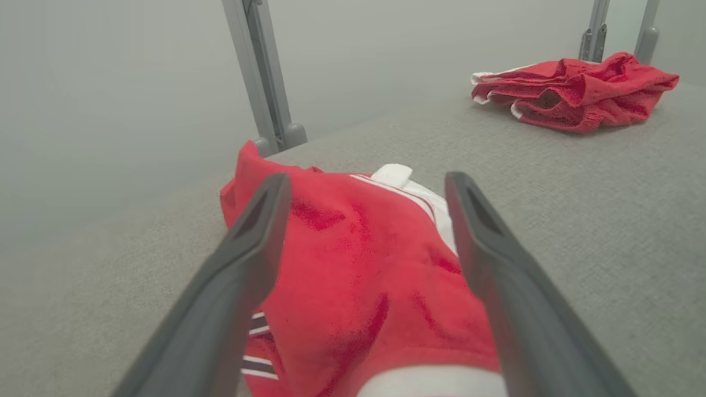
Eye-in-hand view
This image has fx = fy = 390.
The longest side of the red garment is approximately 6.8 in.
Looking through the camera, the red garment is about 14.3 in away.
The real-world width of the red garment is close to 2.8 in.
